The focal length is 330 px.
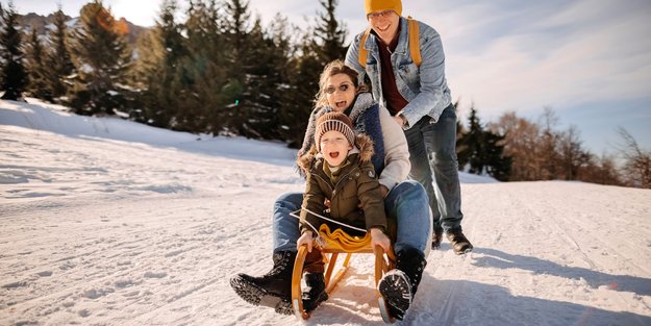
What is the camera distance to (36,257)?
2.23 m

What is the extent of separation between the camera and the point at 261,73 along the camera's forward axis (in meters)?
19.8

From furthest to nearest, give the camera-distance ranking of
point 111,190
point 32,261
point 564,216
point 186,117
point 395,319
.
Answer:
1. point 186,117
2. point 111,190
3. point 564,216
4. point 32,261
5. point 395,319

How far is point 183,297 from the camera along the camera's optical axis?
183 centimetres

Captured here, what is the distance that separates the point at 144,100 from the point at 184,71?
302 cm

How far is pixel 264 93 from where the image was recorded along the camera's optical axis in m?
19.5

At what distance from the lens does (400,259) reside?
62.1 inches

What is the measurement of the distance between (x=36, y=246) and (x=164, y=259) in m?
0.96

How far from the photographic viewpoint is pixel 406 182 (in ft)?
6.00

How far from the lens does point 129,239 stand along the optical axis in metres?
2.81

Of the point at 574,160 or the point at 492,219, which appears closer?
the point at 492,219

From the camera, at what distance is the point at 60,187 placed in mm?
4449

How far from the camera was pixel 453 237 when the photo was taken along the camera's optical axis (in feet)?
8.92

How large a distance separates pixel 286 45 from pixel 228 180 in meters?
15.9

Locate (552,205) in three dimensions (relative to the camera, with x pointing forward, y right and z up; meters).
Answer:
(4.91, 3.34, -0.63)

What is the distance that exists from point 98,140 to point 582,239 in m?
13.7

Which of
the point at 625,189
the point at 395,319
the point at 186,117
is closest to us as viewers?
the point at 395,319

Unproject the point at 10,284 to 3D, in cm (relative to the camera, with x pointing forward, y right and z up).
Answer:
(182, -172, -67)

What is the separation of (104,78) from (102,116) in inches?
87.1

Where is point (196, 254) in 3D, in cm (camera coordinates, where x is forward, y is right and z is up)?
(256, -99, -70)

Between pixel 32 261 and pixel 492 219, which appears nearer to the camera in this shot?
pixel 32 261

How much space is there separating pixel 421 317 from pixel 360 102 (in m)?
1.28

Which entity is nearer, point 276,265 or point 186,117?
point 276,265
